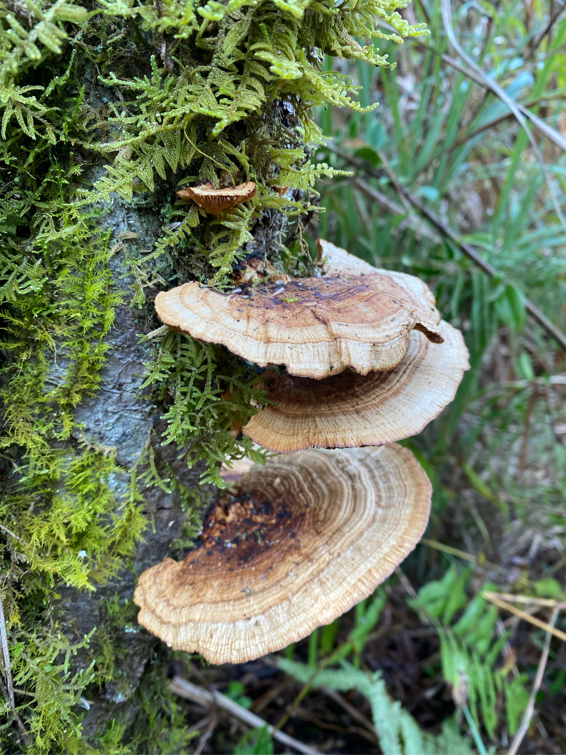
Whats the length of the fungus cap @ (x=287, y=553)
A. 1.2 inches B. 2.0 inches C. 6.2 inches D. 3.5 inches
D. 3.5 inches

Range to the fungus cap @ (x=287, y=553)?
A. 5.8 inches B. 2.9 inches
A. 5.8 inches

